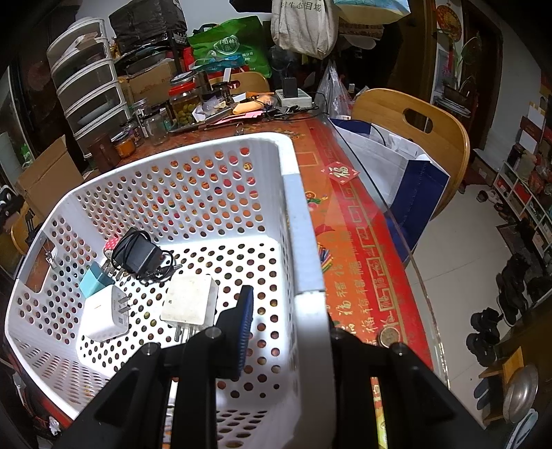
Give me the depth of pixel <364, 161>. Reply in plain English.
From the lens, pixel <364, 161> is about 43.8 centimetres away.
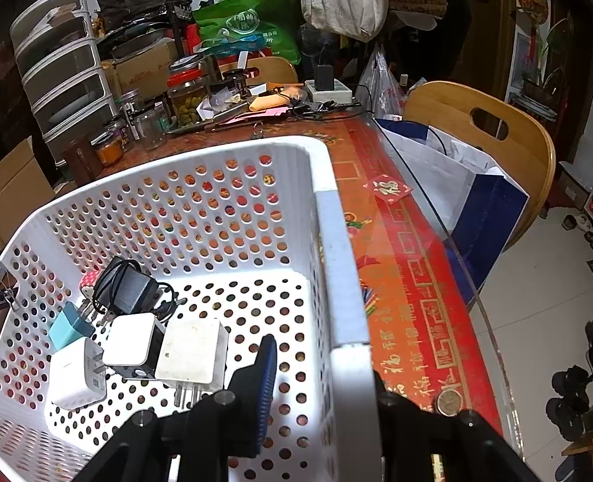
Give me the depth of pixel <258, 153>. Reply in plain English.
From the lens, pixel <258, 153> is about 16.9 centimetres away.
